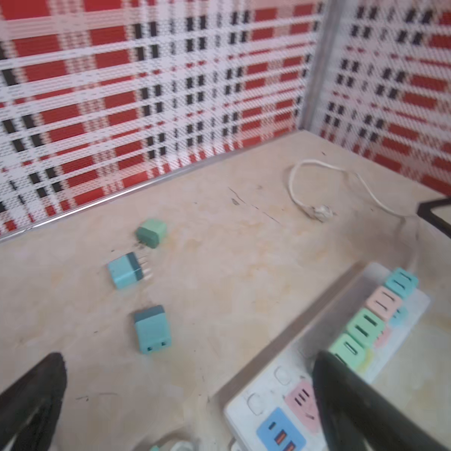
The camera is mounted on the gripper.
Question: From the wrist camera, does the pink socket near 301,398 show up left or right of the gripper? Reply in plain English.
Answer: Aligning the TCP with the pink socket near 301,398 requires a shift to the right.

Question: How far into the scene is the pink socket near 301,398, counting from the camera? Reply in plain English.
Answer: The depth of the pink socket near 301,398 is 26.1 centimeters.

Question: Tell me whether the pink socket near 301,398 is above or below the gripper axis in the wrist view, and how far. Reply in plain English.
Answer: In the tool frame, the up-or-down offset from the tool line to the pink socket near 301,398 is 18.1 centimeters down.

